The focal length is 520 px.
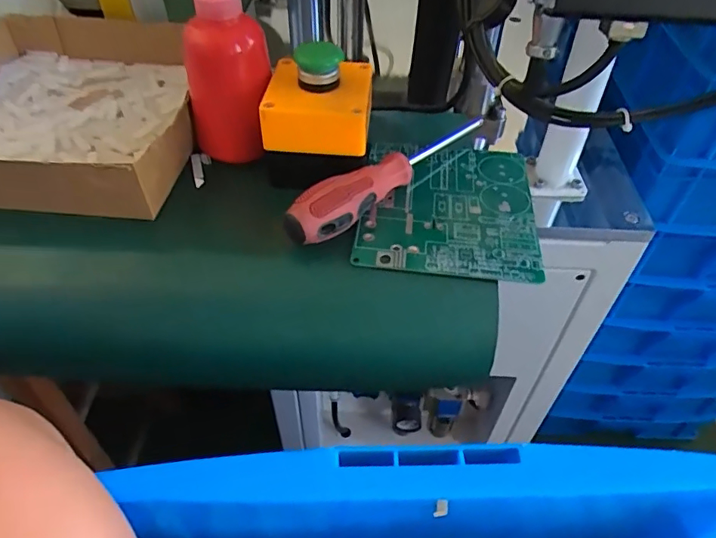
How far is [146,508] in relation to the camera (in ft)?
0.951

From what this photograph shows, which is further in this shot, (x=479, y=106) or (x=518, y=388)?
(x=518, y=388)

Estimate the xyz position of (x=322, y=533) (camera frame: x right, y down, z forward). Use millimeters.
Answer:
(-22, 167, 326)

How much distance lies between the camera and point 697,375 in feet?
3.230

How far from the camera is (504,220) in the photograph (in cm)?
36.1

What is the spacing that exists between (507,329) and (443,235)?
1.139 ft

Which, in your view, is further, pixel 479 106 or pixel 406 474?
pixel 479 106

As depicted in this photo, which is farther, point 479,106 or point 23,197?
point 479,106

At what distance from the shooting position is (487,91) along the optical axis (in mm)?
619

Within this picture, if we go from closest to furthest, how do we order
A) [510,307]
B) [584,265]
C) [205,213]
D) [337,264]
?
1. [337,264]
2. [205,213]
3. [584,265]
4. [510,307]

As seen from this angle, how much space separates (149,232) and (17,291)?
9.1 cm

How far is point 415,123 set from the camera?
0.438 metres

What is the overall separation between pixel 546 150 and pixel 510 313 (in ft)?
0.651

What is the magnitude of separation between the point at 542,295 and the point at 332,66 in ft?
1.243

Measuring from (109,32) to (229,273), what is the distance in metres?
0.318

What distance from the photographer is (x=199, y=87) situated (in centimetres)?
40.0

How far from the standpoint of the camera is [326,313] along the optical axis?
1.096 ft

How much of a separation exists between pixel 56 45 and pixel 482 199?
457 mm

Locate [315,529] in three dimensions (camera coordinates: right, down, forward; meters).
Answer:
(-0.026, 0.161, 0.319)

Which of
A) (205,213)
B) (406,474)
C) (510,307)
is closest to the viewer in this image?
(406,474)

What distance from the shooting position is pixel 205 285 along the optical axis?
1.114 feet

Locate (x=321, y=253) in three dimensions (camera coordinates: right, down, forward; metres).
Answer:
(-0.024, -0.010, 0.336)

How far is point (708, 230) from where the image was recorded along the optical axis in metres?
0.728
